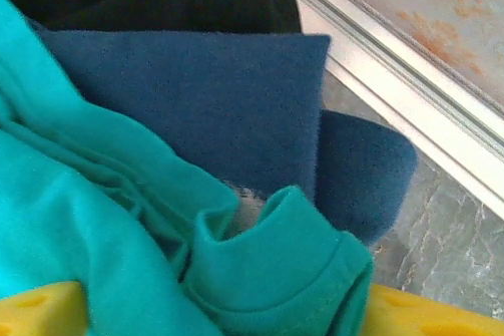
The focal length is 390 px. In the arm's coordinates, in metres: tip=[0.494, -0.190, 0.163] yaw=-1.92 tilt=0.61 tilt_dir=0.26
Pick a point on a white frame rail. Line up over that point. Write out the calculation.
White frame rail: at (410, 86)
Going straight down, the gripper lands at: (215, 300)
Gap right in the picture ~ 0.057 m
Gap up in the picture ~ 0.077 m
Picture right, in the arm's axes = (cos(yaw), sin(yaw)) = (cos(-1.92), sin(-1.92)) = (-0.342, -0.940)
Picture up, in the arm's axes = (-sin(yaw), cos(yaw)) = (0.940, -0.342)
Move = gap right * picture right + gap up * picture up = 0.057 * (-0.342, -0.940) + 0.077 * (0.940, -0.342) = (0.053, -0.080) m
New position = tip + move = (0.494, -0.190) + (0.053, -0.080) = (0.547, -0.270) m
Distance to move = sqrt(0.053**2 + (-0.080)**2) = 0.096 m
Lined up before moving (within 0.02 m)? 0.096 >= 0.02, so no
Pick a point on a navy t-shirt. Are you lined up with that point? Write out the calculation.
Navy t-shirt: at (209, 96)
Going straight down, the gripper lands at: (215, 300)
Gap right in the picture ~ -0.006 m
Gap up in the picture ~ 0.052 m
Picture right, in the arm's axes = (cos(yaw), sin(yaw)) = (cos(-1.92), sin(-1.92)) = (-0.342, -0.940)
Picture up, in the arm's axes = (-sin(yaw), cos(yaw)) = (0.940, -0.342)
Move = gap right * picture right + gap up * picture up = -0.006 * (-0.342, -0.940) + 0.052 * (0.940, -0.342) = (0.051, -0.012) m
New position = tip + move = (0.494, -0.190) + (0.051, -0.012) = (0.545, -0.202) m
Distance to move = sqrt(0.051**2 + (-0.012)**2) = 0.052 m
Lined up (within 0.02 m)? 0.052 >= 0.02, so no
